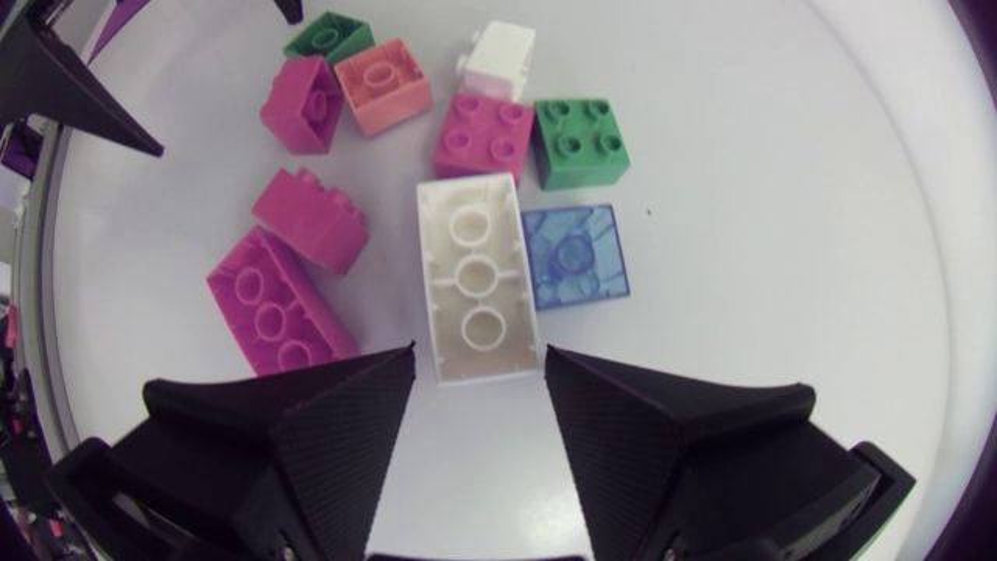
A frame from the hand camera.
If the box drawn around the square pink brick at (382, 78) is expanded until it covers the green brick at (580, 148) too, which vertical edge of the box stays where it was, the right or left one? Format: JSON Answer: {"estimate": "left"}
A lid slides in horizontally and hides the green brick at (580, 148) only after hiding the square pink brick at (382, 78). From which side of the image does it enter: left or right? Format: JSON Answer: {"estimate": "left"}
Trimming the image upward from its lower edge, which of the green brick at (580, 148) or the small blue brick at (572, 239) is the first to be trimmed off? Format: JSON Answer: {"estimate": "the small blue brick"}
